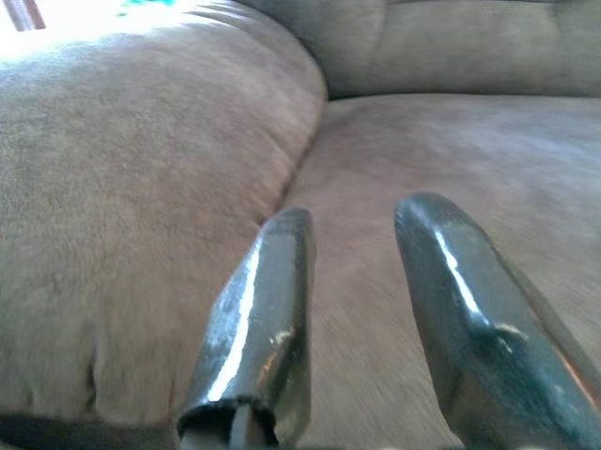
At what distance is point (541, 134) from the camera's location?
1.280ft

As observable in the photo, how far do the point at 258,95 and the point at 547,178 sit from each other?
26.6 centimetres

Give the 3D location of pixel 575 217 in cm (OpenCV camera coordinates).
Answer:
(20.4, 0.2, 27.8)

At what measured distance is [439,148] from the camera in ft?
1.230

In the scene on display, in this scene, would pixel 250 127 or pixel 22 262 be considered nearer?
pixel 22 262

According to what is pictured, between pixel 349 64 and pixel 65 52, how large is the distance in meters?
0.403

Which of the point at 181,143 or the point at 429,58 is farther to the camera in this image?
the point at 429,58

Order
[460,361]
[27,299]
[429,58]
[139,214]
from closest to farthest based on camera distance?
[460,361] < [27,299] < [139,214] < [429,58]

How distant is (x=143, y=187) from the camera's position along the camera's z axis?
19.5 centimetres

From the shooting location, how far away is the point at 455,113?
1.499 feet

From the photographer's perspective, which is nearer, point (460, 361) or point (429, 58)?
point (460, 361)

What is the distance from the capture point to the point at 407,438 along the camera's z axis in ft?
0.676

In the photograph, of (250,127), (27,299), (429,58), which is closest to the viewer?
(27,299)

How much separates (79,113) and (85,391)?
142mm

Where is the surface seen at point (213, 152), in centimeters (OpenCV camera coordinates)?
(-5.8, -4.2, 24.9)

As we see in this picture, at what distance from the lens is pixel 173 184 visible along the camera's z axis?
0.688 ft

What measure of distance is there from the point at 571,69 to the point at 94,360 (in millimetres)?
666

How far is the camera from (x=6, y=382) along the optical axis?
150 millimetres

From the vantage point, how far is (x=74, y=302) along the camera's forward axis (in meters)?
0.153

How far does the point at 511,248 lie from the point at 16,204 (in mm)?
288

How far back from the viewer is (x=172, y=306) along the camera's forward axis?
17.9 centimetres

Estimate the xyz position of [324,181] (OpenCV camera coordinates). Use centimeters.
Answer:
(2.2, -3.2, 35.4)

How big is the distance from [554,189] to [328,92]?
0.370 meters
